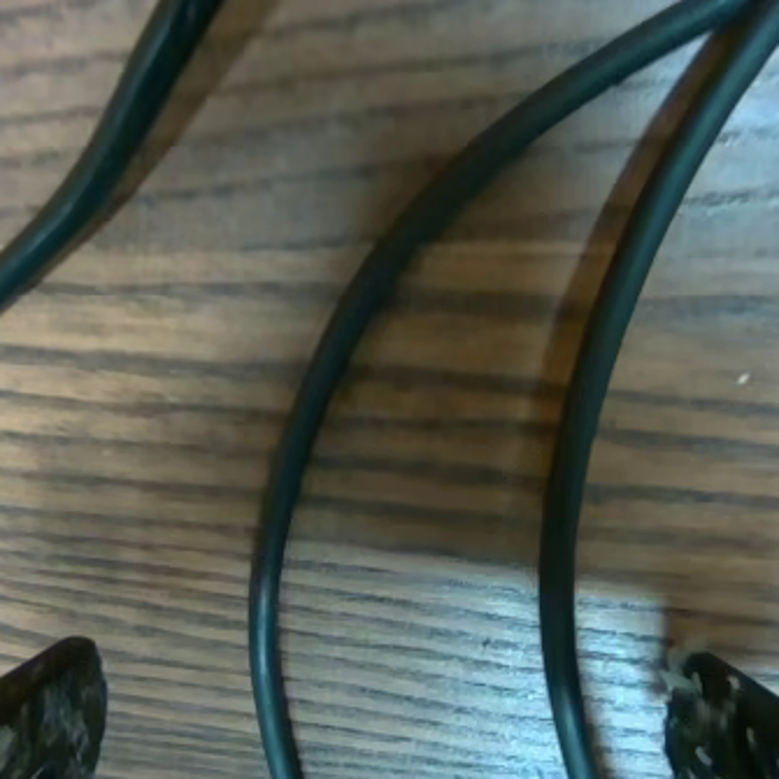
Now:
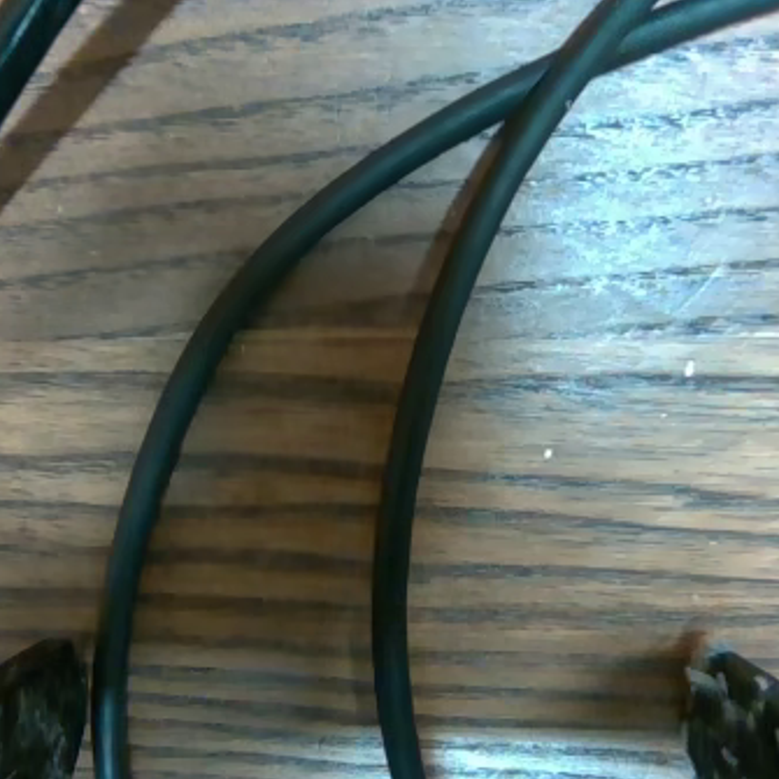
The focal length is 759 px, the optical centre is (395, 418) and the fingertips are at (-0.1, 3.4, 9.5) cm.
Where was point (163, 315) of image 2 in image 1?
[349, 225]
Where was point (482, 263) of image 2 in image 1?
[691, 175]
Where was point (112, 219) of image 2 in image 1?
[300, 127]
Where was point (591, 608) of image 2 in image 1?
[773, 538]
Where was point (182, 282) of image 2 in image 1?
[368, 192]
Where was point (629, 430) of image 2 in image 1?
out of view
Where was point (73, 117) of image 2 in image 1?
[262, 16]
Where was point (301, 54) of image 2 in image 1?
out of view
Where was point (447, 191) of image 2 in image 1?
[658, 92]
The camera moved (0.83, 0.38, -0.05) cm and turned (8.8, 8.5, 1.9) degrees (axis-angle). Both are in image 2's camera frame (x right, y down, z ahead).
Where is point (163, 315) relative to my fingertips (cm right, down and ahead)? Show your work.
Same point in image 1: (349, 225)
Lens distortion: small
Corrected for the turn = (349, 225) rotated by (-8.8, -8.5, -1.9) degrees = (232, 346)
Disparity in x = 232 - 163 = 69 px
Pixels from centre = 232 - 395 = -163 px
Depth = (focal length · move right - pixels from centre · move ahead) / disparity = (759 · 0.83 - (-163) · (-0.05)) / 69 = (629.97 - 8.15) / 69 = 621.82 / 69 = 9.0 cm
Right of the camera = (x - centre x) · depth / focal length = (163 - 395) · 9.0 / 759 = -2.8 cm
Down from the camera = (y - centre y) · depth / focal length = (315 - 418) · 9.0 / 759 = -1.2 cm
From the fingertips = (right, down, depth) - fingertips = (-2.8, -1.2, 9.0) - (-0.1, 3.4, 9.5) = (-2.7, -4.6, -0.5) cm
Is that point where the fingertips would close? no
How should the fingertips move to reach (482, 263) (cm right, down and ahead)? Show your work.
Same point in image 1: (691, 175)
Lens distortion: small
Corrected for the turn = (691, 175) rotated by (-8.8, -8.5, -1.9) degrees = (554, 299)
Disparity in x = 554 - 482 = 72 px
Pixels from centre = 554 - 395 = 159 px
Depth = (focal length · move right - pixels from centre · move ahead) / disparity = (759 · 0.83 - 159 · (-0.05)) / 72 = (629.97 - (-7.95)) / 72 = 637.92 / 72 = 8.9 cm
Right of the camera = (x - centre x) · depth / focal length = (482 - 395) · 8.9 / 759 = 1.0 cm
Down from the camera = (y - centre y) · depth / focal length = (263 - 418) · 8.9 / 759 = -1.8 cm
From the fingertips = (right, down, depth) - fingertips = (1.0, -1.8, 8.9) - (-0.1, 3.4, 9.5) = (1.1, -5.2, -0.6) cm
Is that point where the fingertips would close? no
